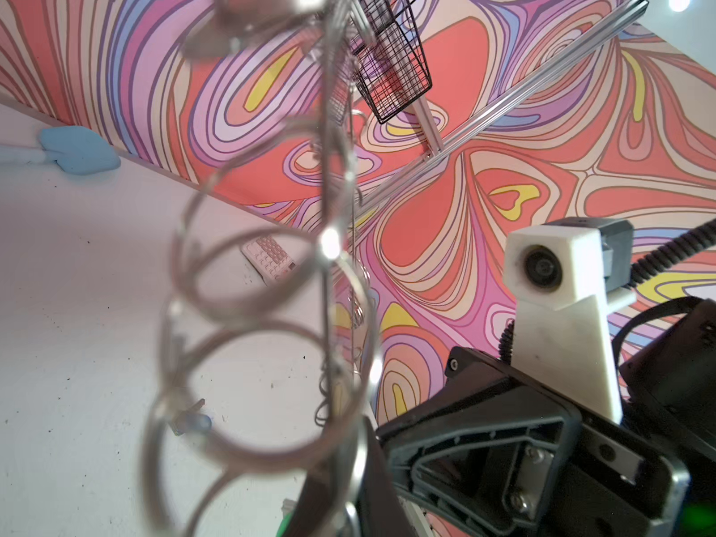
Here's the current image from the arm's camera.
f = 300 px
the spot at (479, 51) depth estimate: 65.5 centimetres
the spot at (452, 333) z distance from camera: 76.5 centimetres
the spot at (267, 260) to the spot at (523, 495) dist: 58.2 centimetres
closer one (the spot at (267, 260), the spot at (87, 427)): The spot at (87, 427)
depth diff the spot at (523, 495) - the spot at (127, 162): -34.3 centimetres
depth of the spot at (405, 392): 80.0 centimetres
